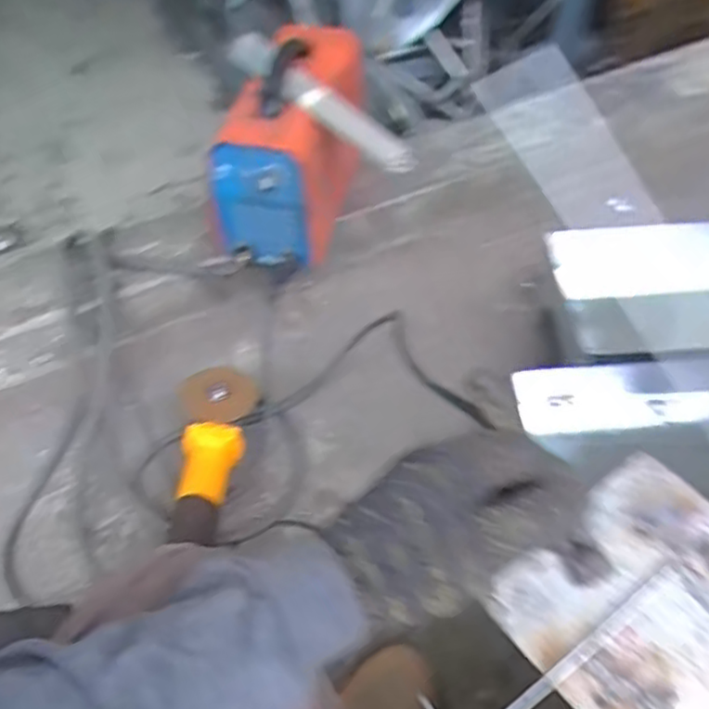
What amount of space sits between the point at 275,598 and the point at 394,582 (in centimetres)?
5.3

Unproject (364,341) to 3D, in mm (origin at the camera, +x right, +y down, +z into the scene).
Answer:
(13, -17, 936)

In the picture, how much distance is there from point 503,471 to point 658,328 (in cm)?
73.4

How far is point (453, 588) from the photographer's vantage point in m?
0.31

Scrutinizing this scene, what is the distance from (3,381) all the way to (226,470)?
1.256ft

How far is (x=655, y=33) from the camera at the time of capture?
1.35 metres

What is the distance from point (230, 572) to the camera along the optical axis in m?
0.31

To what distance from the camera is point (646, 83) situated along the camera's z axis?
1.28m

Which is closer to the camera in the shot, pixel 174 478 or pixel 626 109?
pixel 174 478

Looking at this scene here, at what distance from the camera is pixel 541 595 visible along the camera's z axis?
42.3cm

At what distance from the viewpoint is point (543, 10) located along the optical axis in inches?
73.00

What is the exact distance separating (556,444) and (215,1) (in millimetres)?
1892

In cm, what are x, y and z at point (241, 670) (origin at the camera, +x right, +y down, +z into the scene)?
(-4.6, 13.0, 28.3)

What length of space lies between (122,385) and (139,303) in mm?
127

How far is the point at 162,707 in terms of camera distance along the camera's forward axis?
0.904 feet

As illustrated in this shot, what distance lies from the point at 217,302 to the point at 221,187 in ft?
0.70

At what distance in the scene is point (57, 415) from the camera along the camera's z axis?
0.98 metres

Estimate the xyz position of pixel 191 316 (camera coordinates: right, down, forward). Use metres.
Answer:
(-0.254, -0.059, 1.070)

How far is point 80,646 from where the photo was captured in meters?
0.29

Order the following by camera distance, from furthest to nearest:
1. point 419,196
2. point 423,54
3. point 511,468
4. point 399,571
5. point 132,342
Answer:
point 423,54 > point 419,196 > point 132,342 > point 511,468 > point 399,571

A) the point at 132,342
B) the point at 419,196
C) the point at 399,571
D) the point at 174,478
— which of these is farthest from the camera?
the point at 419,196

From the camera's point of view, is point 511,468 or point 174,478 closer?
point 511,468

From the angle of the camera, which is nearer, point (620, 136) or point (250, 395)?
point (250, 395)
